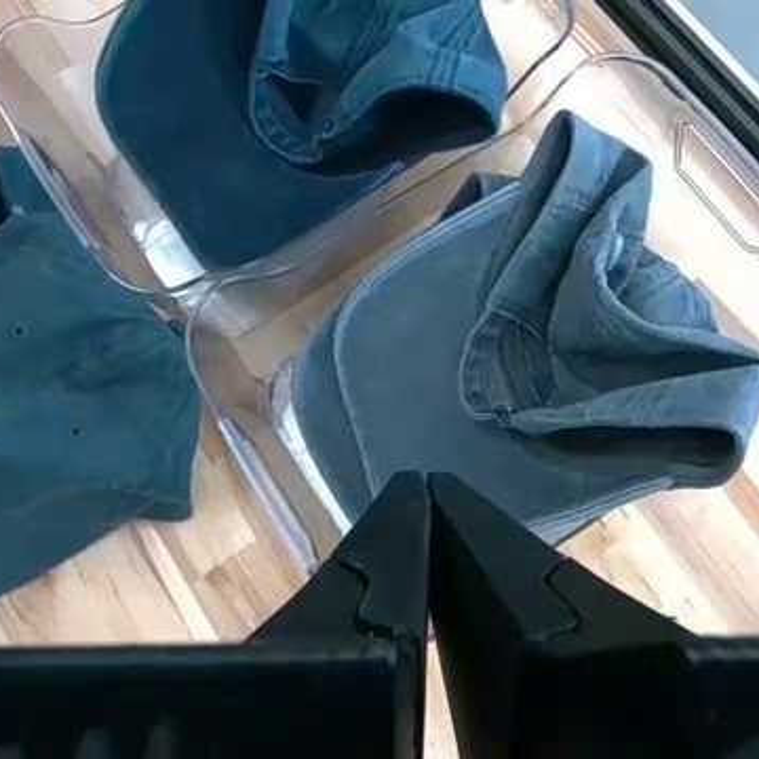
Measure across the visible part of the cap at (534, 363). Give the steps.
Real span ≈ 20.9 cm
Edge pixels: (333, 488), (679, 274)
Apparent span = √((679 - 333)² + (488 - 274)²) = 407 px
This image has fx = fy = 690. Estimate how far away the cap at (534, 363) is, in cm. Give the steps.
Depth = focal length × real span / apparent span = 690 × 20.9 / 407 = 35.4 cm
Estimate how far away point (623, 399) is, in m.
0.273
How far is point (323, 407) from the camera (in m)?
0.375
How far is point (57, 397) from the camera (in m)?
0.315
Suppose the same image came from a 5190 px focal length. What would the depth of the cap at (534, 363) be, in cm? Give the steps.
Depth = focal length × real span / apparent span = 5190 × 20.9 / 407 = 266.5 cm
